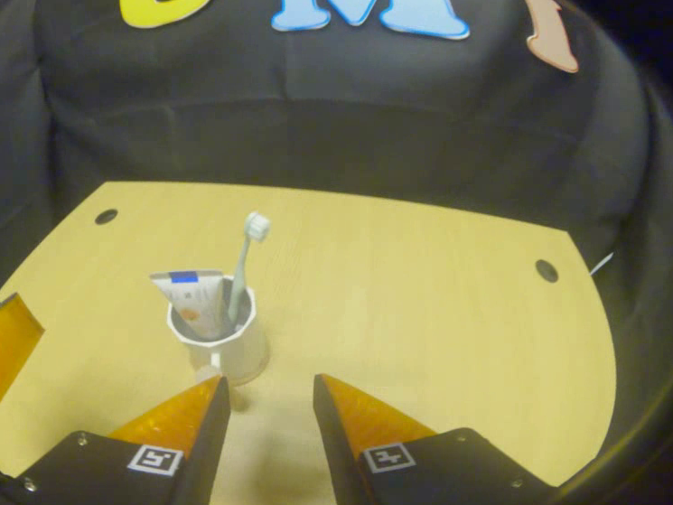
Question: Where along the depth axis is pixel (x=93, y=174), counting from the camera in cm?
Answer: 70.8 centimetres.

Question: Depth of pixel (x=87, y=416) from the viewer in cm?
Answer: 20.0 centimetres.

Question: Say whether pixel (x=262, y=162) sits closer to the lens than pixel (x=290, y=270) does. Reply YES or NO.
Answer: NO.

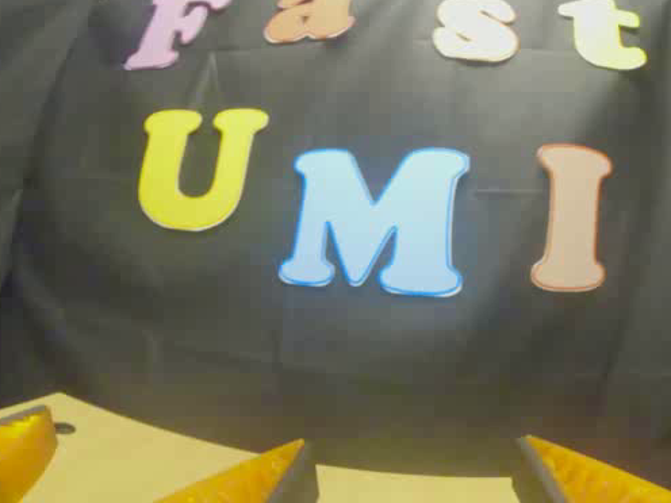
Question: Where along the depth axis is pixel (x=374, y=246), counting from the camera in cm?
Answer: 84.6 centimetres.

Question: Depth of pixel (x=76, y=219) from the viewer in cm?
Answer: 100.3 centimetres.

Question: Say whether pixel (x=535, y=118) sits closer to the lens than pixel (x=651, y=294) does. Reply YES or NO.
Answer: NO.

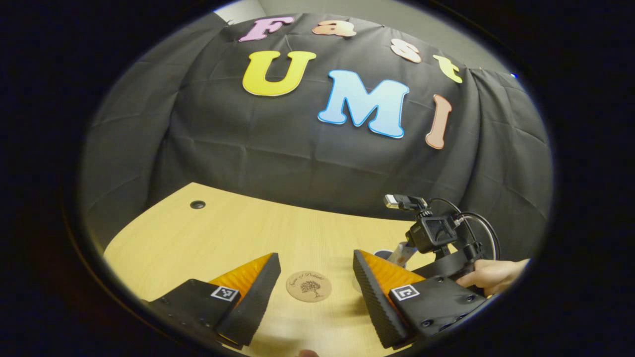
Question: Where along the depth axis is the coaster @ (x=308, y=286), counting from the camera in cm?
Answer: 30.4 centimetres.

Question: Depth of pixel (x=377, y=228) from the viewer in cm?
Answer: 64.2 centimetres.

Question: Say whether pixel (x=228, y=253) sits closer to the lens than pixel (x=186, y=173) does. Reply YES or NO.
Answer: YES.

